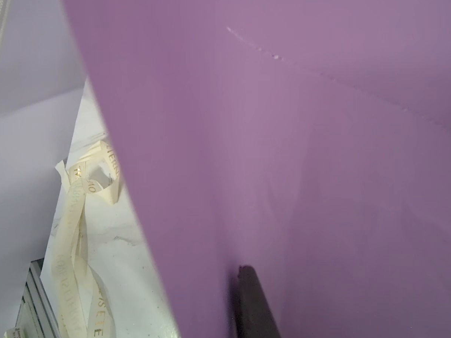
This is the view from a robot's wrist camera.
The distance from the fingertips to the cream lettered ribbon is 31 cm.
